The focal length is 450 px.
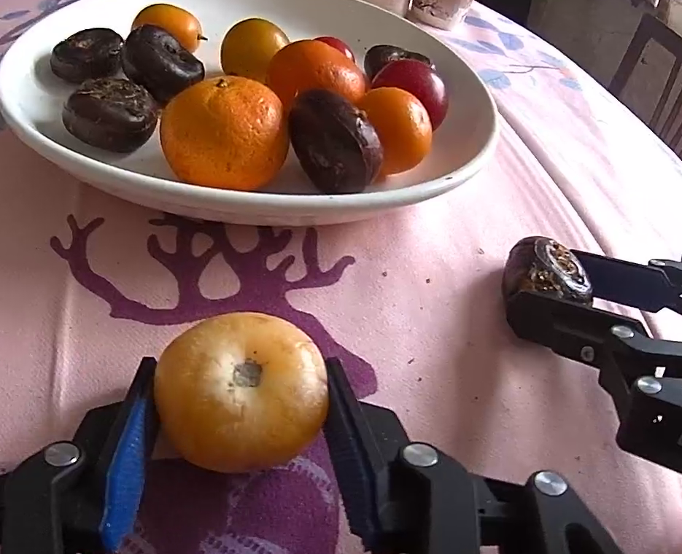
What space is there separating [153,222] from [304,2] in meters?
0.225

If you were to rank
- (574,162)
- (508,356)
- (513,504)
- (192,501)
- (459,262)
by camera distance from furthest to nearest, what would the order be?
(574,162), (459,262), (508,356), (192,501), (513,504)

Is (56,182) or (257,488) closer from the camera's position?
(257,488)

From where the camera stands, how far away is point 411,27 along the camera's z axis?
270 mm

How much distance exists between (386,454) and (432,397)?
0.200ft

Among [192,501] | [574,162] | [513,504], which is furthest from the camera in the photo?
[574,162]

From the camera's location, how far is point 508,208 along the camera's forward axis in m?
0.217

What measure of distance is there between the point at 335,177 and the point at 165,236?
6.5 cm

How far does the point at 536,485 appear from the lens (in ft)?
0.247

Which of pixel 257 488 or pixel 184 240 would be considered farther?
pixel 184 240

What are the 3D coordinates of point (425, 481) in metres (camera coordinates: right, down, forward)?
(0.017, 0.037, 0.076)

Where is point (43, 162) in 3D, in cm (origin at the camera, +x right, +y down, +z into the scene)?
(-12.8, -5.1, 16.1)

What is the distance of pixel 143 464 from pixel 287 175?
0.400 ft

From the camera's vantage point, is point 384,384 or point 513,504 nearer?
point 513,504

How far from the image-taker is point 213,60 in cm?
23.6

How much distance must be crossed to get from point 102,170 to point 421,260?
0.122 meters

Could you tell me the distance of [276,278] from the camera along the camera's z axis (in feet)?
0.508

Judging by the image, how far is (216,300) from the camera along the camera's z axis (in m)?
0.143

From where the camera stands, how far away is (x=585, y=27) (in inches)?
46.81

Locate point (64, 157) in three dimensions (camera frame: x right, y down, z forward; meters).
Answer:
(-0.085, -0.038, 0.117)

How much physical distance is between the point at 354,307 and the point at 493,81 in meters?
0.253

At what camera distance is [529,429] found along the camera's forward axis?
14.3 centimetres

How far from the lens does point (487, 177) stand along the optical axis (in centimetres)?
22.9
